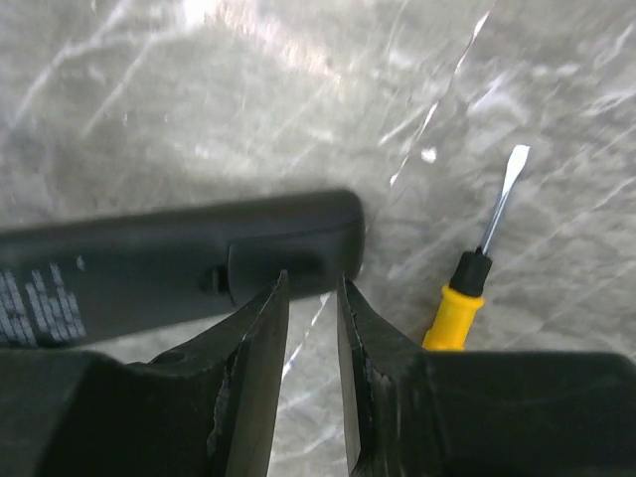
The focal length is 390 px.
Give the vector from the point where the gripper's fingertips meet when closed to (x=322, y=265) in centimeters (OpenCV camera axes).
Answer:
(0.4, -0.7, 0.6)

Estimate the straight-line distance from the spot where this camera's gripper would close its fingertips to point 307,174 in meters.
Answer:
0.06

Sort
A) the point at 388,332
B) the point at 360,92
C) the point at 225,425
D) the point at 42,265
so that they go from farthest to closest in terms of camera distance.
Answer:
the point at 360,92 → the point at 42,265 → the point at 388,332 → the point at 225,425

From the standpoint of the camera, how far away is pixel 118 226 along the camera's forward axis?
0.430ft

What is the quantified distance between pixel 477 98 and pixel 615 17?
0.06 metres

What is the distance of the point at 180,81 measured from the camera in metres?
0.18

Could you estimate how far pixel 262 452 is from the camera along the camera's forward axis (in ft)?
0.33

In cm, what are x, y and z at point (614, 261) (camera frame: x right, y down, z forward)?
(13.4, 1.2, 17.9)

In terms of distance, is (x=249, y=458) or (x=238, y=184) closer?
(x=249, y=458)

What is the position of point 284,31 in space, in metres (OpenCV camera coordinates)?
(-0.018, -0.089, 0.169)

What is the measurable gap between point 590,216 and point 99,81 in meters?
0.23

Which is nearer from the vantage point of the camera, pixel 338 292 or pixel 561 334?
pixel 338 292

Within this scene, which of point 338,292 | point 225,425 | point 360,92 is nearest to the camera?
point 225,425

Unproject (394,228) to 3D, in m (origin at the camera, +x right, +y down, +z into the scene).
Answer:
(0.032, -0.004, 0.185)

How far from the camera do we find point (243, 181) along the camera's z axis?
18.6cm

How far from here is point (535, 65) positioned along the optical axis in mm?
163

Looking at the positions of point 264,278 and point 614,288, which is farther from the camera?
point 614,288

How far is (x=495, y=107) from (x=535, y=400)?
0.16 meters

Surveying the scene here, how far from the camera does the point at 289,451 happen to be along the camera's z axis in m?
0.22

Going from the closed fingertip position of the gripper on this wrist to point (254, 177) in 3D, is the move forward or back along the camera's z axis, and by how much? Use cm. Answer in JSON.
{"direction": "forward", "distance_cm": 3.6}

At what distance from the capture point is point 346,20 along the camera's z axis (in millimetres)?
166

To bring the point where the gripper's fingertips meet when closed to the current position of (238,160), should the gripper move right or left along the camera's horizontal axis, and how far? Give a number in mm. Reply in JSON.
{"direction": "left", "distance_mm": 36}

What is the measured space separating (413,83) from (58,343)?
16.9 centimetres

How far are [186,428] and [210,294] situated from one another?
9.0 centimetres

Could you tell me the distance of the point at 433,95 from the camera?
170 mm

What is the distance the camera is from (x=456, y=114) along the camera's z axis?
0.17m

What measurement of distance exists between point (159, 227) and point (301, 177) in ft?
0.23
